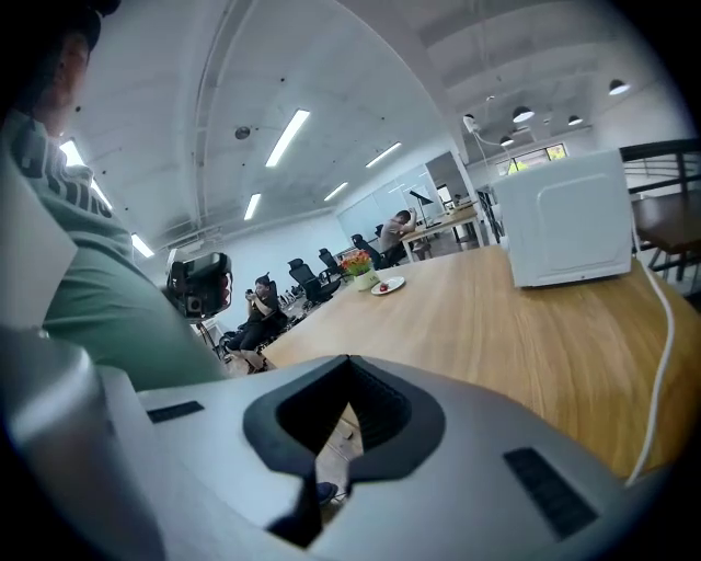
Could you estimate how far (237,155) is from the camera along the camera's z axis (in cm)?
241.9

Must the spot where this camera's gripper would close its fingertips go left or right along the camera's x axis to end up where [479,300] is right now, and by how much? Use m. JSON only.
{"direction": "right", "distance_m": 0.319}

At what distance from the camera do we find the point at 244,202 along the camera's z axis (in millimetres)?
4241

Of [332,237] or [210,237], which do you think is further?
[332,237]

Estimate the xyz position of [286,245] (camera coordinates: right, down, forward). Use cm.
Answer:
(-227.9, -103.2, 543.6)

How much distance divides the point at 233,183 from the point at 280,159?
4.225 ft

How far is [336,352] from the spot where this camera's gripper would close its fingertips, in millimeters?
356

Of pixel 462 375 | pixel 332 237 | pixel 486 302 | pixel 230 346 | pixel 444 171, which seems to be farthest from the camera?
pixel 332 237

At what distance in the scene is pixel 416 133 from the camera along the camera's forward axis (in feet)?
12.637

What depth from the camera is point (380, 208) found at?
5.568 m

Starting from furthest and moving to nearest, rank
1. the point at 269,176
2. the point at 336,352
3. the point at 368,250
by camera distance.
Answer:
the point at 269,176, the point at 368,250, the point at 336,352

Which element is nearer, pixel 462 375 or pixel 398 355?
pixel 462 375

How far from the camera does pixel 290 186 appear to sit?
4946 millimetres

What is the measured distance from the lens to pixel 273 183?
422.8 cm

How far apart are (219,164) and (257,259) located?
296.0cm

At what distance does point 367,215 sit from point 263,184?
143.02 inches

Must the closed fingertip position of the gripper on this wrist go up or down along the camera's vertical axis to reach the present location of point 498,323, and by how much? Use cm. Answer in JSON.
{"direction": "down", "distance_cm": 4.1}

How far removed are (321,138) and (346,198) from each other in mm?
2921

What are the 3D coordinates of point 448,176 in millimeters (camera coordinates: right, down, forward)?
(3035, -3128, 4343)

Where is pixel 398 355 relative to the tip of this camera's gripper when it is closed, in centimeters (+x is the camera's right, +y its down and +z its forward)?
(10.3, 11.5, 21.6)

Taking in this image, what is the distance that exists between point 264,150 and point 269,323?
3.454 meters

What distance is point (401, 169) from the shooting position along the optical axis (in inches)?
183.20

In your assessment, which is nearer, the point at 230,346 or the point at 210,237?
the point at 230,346

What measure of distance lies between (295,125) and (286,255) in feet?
13.756

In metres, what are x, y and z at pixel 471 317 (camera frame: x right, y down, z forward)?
(0.264, 0.092, 0.315)

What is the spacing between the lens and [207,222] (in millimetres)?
3540

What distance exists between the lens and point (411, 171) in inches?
178.38
